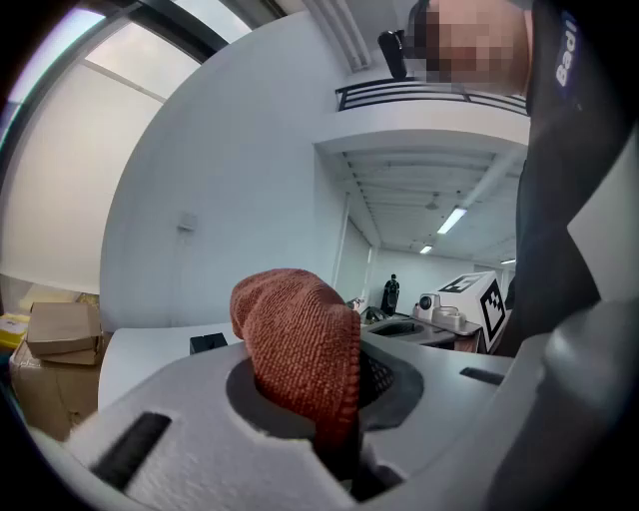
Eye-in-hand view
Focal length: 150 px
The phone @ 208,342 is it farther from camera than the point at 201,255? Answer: No.
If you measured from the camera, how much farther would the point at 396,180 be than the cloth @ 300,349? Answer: 1.78 m.
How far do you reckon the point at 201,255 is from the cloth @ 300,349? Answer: 0.84 m.
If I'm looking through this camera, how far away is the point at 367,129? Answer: 1.02 m.
